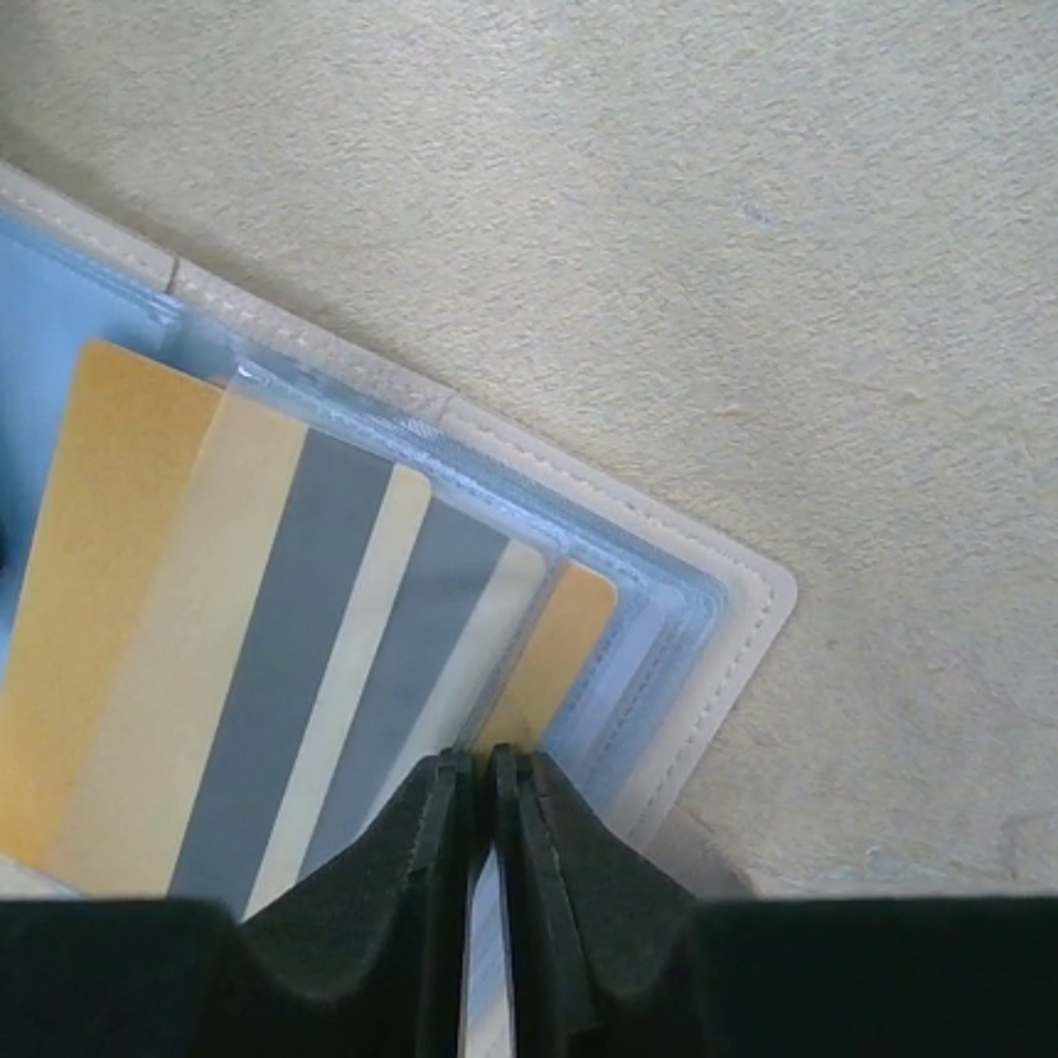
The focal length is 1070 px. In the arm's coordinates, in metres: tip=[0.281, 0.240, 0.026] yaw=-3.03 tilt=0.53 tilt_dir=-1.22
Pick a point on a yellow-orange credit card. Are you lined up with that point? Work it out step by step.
Yellow-orange credit card: pixel (92, 576)
Going straight down, the gripper lands at: (484, 799)
Offset right in the picture ≈ -0.058 m
Offset up in the picture ≈ 0.028 m
Picture right, in the arm's axes = (cos(yaw), sin(yaw)) = (cos(-3.03), sin(-3.03)) = (-0.994, -0.111)
Picture up, in the arm's axes = (-sin(yaw), cos(yaw)) = (0.111, -0.994)
Move = offset right × picture right + offset up × picture up = -0.058 × (-0.994, -0.111) + 0.028 × (0.111, -0.994) = (0.061, -0.021) m
Goal = tip + move = (0.281, 0.240) + (0.061, -0.021) = (0.342, 0.219) m
Length of the move = √(0.061² + (-0.021)²) = 0.065 m
Lined up (within 0.02 m)? 0.065 ≥ 0.02, so no
